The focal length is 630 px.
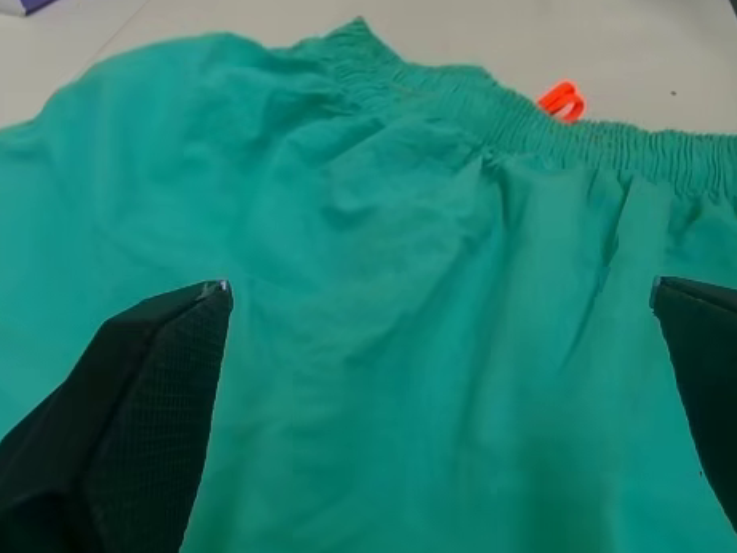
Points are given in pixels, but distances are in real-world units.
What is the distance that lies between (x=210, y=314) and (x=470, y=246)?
0.14m

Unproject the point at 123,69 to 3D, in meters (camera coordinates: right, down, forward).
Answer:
(-0.121, -0.102, 0.307)

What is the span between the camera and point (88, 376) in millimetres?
72

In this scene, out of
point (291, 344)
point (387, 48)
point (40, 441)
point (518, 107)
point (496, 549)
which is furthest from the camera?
point (387, 48)

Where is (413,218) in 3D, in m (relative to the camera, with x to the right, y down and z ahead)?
(0.016, -0.021, 0.226)

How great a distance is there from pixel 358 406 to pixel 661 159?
0.16m

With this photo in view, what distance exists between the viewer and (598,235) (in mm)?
216

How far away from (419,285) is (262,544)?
0.296 ft

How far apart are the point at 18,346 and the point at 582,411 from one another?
180 millimetres

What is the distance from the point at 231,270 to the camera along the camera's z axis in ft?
0.73

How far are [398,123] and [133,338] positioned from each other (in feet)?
0.67

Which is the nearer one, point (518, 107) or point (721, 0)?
point (518, 107)

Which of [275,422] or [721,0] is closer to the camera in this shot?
[275,422]

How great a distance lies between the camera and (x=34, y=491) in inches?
2.32

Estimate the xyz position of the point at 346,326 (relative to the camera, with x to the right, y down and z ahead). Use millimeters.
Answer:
(-7, 15, 196)

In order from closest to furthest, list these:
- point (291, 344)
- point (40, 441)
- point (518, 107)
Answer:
point (40, 441) → point (291, 344) → point (518, 107)

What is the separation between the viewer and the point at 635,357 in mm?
176

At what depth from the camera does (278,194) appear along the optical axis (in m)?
0.25

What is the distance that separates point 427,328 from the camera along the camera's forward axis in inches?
7.61

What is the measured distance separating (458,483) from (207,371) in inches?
3.54

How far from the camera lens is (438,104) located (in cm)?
27.4

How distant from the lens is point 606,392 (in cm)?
16.8

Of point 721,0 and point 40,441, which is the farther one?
point 721,0
